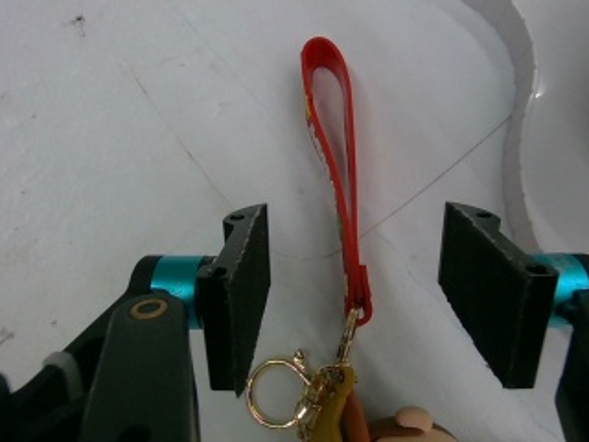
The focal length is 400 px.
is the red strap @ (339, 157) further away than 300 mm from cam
No.

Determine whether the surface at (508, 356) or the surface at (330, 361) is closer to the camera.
Looks like the surface at (508, 356).

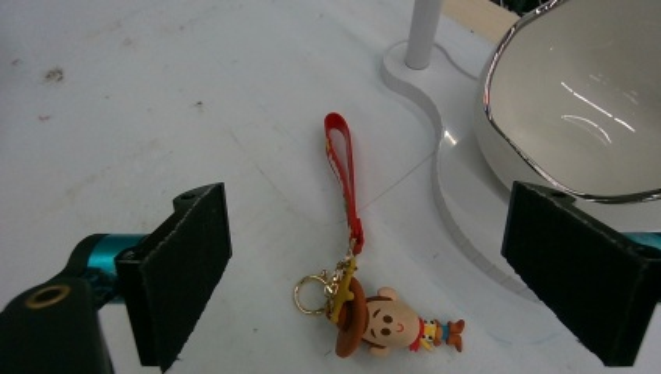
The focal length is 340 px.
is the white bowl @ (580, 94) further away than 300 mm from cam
No.

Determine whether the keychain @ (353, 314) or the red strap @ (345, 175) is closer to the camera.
Looks like the keychain.

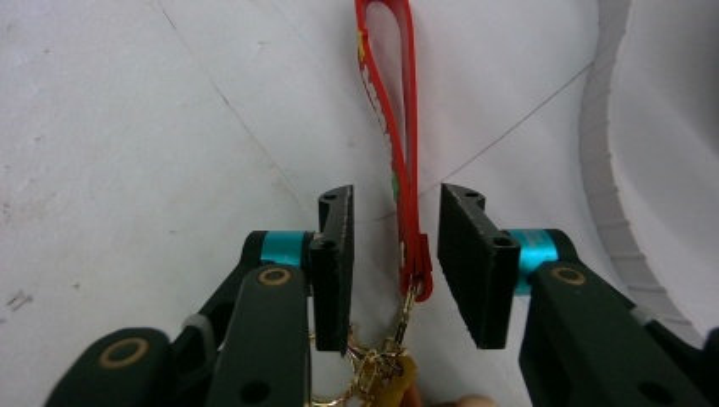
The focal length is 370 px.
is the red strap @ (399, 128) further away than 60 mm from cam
Yes.

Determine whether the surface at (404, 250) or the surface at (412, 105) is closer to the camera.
Looks like the surface at (404, 250).

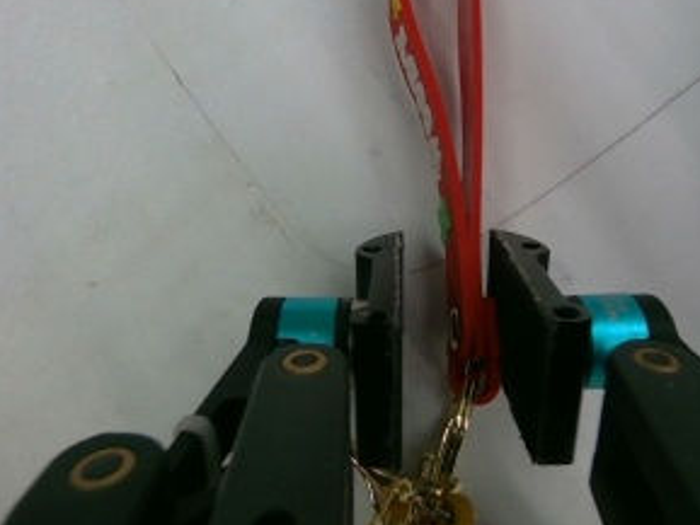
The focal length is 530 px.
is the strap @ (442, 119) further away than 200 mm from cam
No.

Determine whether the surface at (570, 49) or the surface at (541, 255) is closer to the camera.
Looks like the surface at (541, 255).

